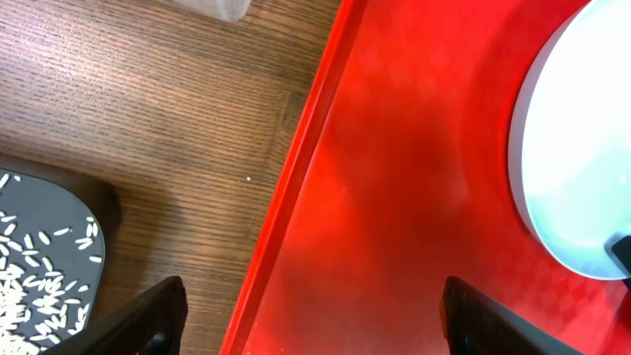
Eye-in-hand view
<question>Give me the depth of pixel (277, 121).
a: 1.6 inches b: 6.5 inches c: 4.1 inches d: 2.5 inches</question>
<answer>b</answer>
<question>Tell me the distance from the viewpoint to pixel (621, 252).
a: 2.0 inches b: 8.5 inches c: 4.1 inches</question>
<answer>b</answer>
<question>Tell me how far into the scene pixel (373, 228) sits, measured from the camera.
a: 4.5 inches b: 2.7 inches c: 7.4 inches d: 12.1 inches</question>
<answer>c</answer>
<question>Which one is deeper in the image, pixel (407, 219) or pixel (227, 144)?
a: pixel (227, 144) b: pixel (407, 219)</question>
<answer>b</answer>
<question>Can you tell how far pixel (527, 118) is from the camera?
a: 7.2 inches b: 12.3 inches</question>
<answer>a</answer>
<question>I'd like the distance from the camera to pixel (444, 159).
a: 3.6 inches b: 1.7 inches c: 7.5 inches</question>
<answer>c</answer>
